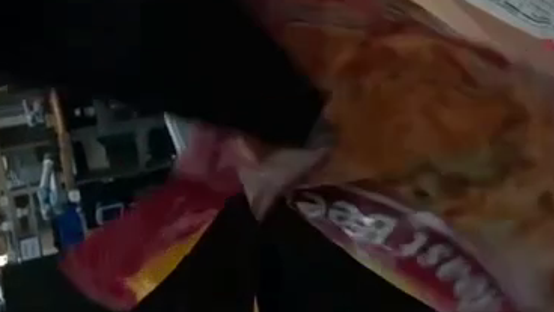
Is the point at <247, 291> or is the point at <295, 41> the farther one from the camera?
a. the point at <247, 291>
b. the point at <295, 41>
b
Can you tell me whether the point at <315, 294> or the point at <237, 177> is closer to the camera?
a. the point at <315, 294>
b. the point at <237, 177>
a
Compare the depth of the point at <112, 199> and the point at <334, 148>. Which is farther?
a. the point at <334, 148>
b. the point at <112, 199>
b
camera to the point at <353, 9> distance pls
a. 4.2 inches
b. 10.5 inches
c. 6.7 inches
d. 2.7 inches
a
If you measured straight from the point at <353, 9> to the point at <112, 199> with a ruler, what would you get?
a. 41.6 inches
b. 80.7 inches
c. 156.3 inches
c
